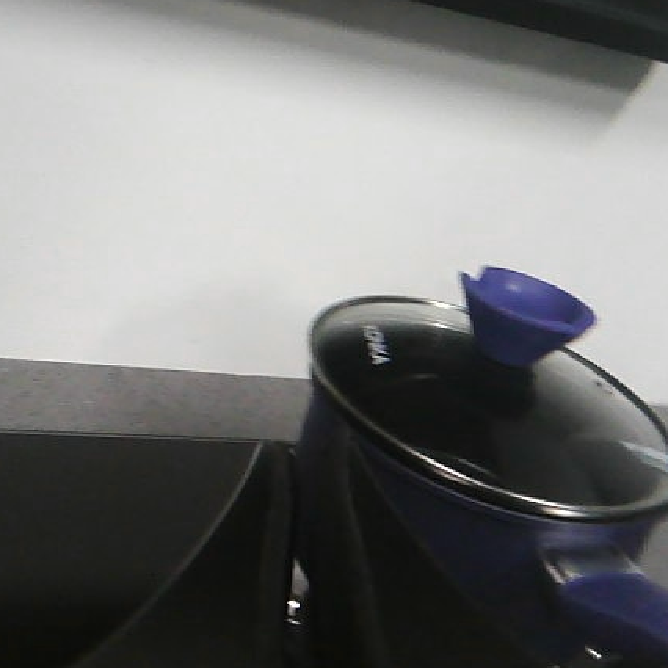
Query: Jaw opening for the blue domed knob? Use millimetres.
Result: 43 mm
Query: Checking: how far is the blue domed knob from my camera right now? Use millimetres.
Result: 302 mm
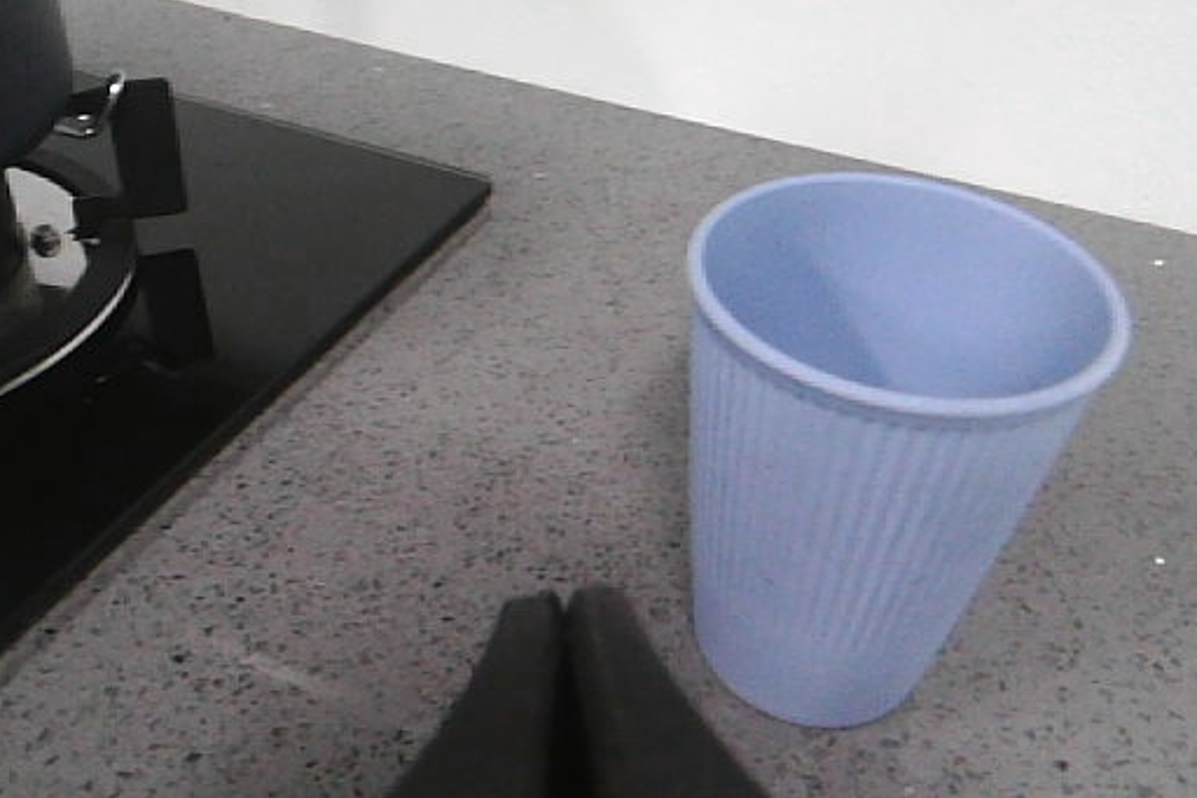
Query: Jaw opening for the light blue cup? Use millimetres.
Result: 74 mm
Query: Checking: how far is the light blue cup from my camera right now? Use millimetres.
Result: 269 mm
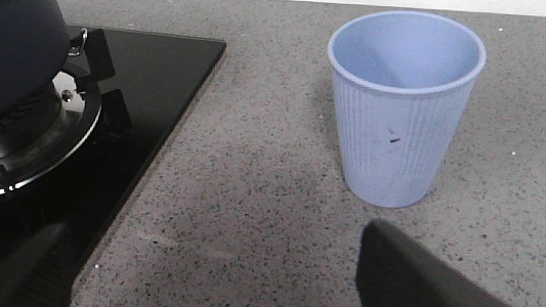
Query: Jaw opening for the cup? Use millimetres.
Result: 75 mm
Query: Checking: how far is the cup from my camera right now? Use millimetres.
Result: 313 mm
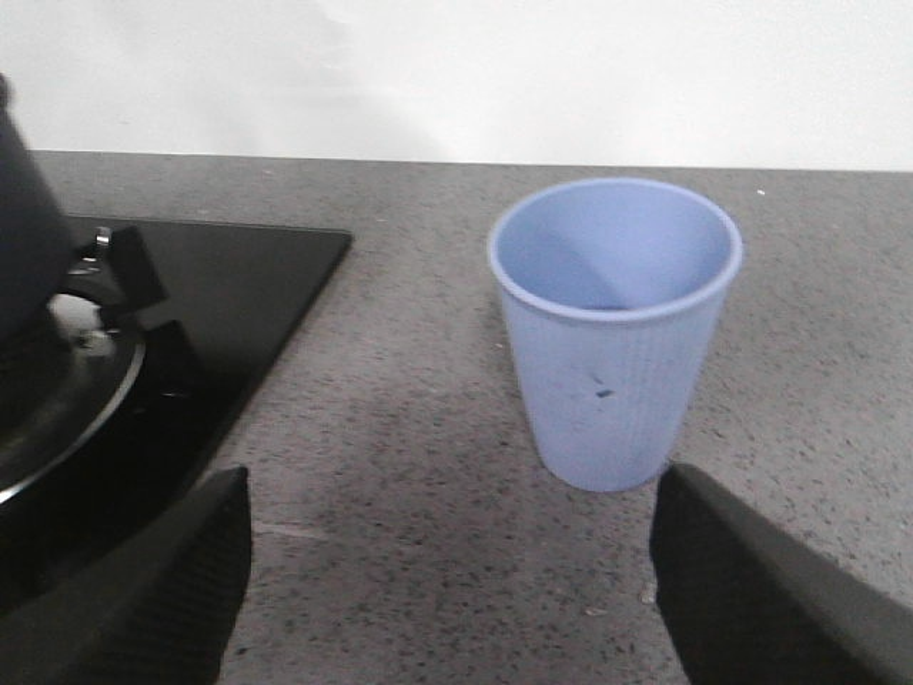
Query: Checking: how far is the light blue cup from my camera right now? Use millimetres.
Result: 267 mm
